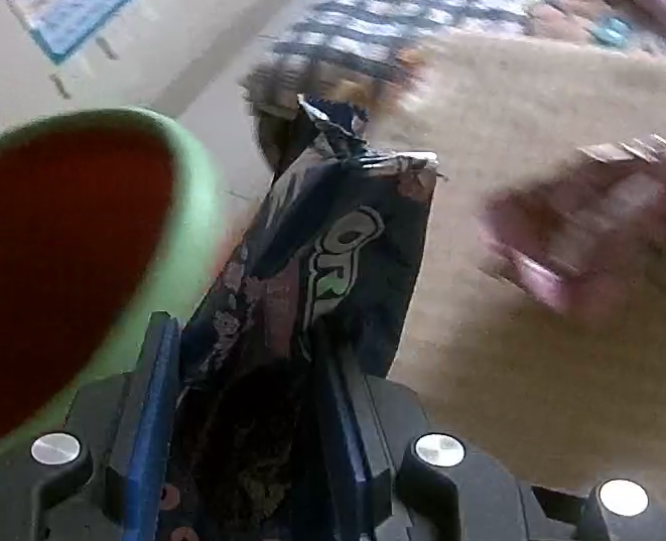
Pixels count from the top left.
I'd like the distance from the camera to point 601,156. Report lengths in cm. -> about 22.0 cm
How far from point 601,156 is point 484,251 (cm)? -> about 7.4 cm
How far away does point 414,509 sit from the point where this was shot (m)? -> about 0.080 m
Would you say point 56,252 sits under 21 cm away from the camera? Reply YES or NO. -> NO
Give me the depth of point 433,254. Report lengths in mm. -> about 283 mm
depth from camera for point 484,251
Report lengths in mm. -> about 277 mm
